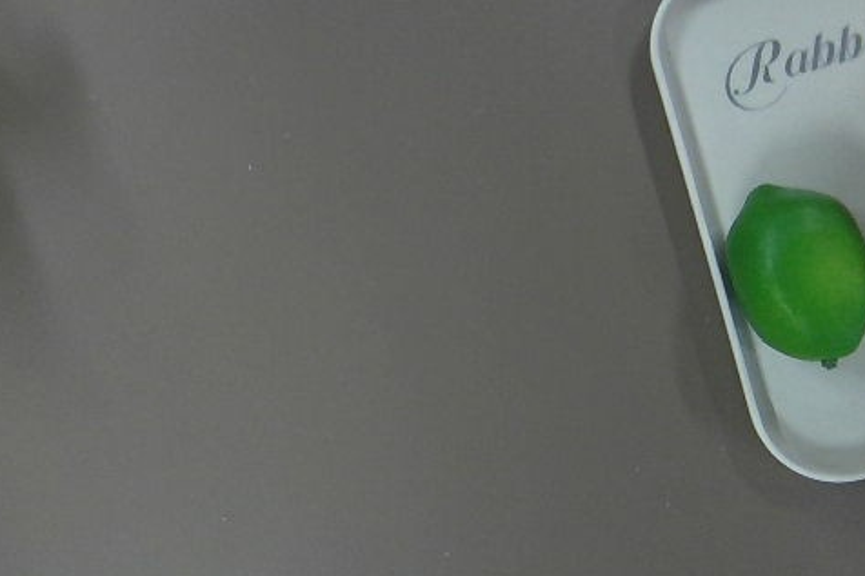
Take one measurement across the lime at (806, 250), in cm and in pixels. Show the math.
Real span: about 6.1 cm
Endpoints: (779, 351), (822, 193)
Span in pixels = sqrt((822 - 779)^2 + (351 - 193)^2) = 164 px
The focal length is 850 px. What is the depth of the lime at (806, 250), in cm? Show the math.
Distance from the camera = focal length * real span / span in pixels = 850 * 6.1 / 164 = 31.6 cm
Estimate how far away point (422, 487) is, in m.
0.366
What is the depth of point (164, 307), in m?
0.369
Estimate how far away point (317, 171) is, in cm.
36.5
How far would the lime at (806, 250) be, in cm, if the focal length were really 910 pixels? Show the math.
Distance from the camera = focal length * real span / span in pixels = 910 * 6.1 / 164 = 33.8 cm
